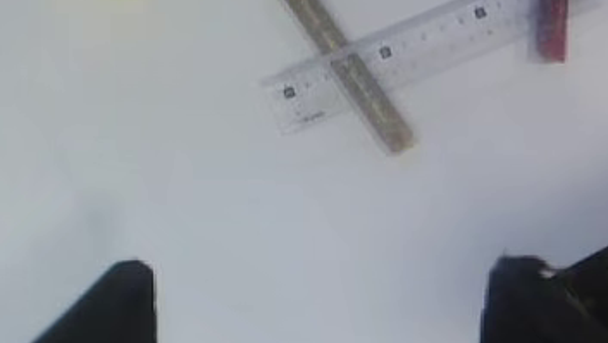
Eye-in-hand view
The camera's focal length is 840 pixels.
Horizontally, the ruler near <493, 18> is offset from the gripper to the right.
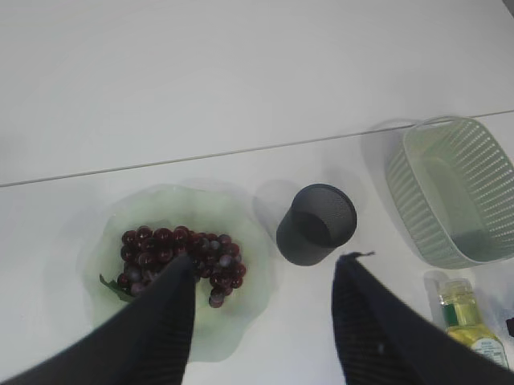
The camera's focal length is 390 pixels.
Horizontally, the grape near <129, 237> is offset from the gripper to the left.
